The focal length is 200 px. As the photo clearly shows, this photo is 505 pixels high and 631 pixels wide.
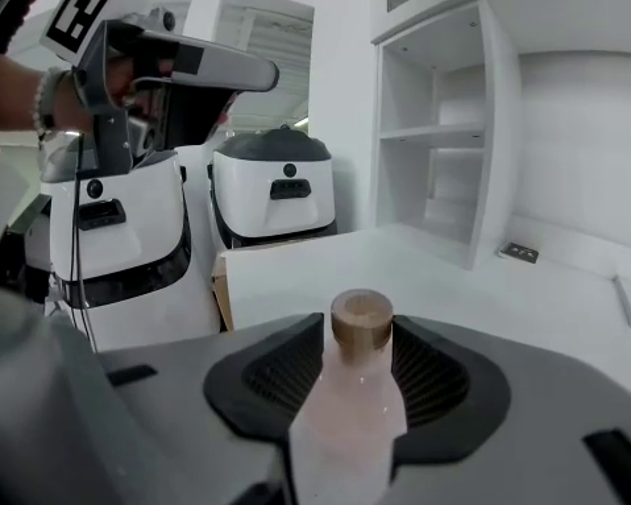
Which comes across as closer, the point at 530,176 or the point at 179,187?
the point at 530,176

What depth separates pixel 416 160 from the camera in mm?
483

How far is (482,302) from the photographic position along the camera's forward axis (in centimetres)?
22.1

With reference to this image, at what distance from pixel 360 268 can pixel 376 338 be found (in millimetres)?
256

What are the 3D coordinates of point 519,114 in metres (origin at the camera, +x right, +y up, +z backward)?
(0.433, 0.292, -0.221)

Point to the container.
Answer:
[355, 413]

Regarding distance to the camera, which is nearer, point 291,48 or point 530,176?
point 530,176

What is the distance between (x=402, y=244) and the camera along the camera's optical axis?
1.382 ft

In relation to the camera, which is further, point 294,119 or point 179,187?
point 294,119

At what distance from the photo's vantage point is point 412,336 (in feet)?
0.280

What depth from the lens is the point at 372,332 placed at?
0.098m

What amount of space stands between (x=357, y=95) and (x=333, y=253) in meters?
0.886

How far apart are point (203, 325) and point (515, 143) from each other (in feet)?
3.851

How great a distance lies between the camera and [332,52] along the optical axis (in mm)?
891

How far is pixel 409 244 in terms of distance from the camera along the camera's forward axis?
0.414 metres

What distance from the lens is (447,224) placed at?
497 millimetres

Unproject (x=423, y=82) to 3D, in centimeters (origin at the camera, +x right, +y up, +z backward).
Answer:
(29.8, 49.4, -39.2)

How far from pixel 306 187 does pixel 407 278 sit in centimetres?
60.9
